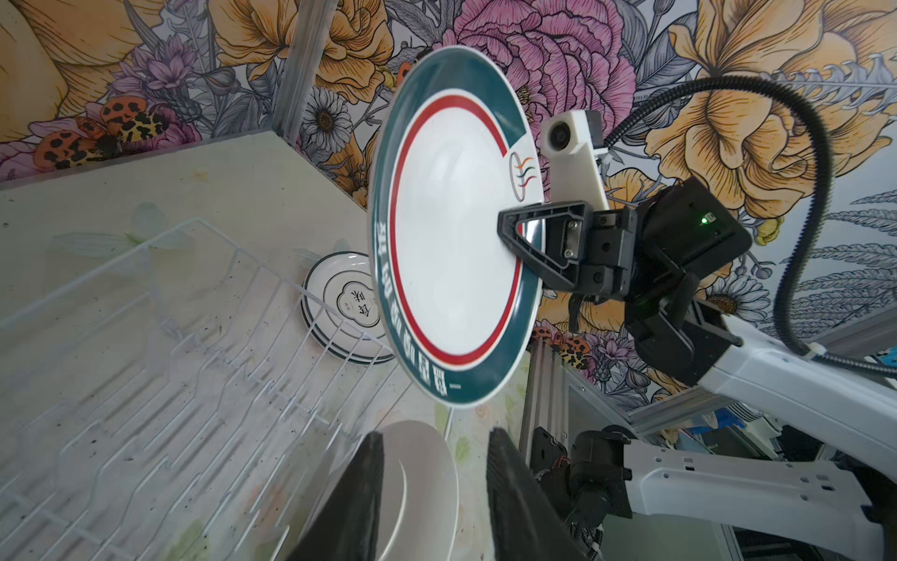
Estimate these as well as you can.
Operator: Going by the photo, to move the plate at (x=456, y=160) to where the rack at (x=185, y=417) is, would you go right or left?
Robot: Left.
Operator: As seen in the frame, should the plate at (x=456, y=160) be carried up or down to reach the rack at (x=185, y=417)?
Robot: Down.
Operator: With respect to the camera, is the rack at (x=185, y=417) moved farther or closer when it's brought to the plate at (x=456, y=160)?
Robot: Closer.
